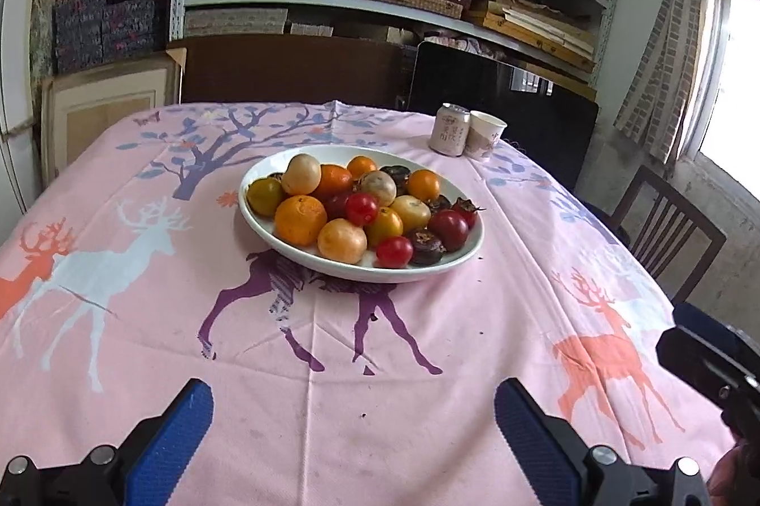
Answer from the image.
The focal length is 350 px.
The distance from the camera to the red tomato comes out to twelve inches.
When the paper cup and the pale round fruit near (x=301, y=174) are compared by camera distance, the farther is the paper cup.
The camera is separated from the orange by eleven inches.
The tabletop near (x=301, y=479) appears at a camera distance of seven inches.
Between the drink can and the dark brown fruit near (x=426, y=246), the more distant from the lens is the drink can.
